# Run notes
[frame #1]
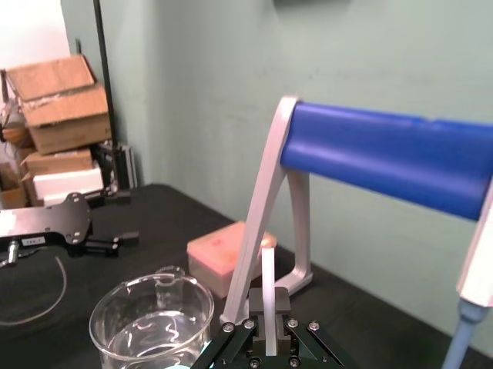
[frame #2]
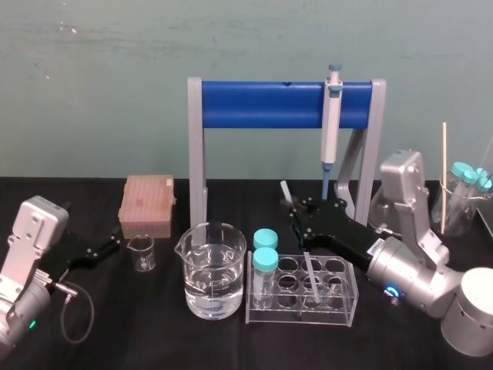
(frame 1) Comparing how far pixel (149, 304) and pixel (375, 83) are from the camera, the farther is pixel (375, 83).
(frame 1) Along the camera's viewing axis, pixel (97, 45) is 68.8 inches out.
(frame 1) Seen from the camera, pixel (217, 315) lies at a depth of 15.5 inches.
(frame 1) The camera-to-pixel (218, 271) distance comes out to 16.1 inches.
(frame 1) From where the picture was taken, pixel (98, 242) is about 13.7 inches away.
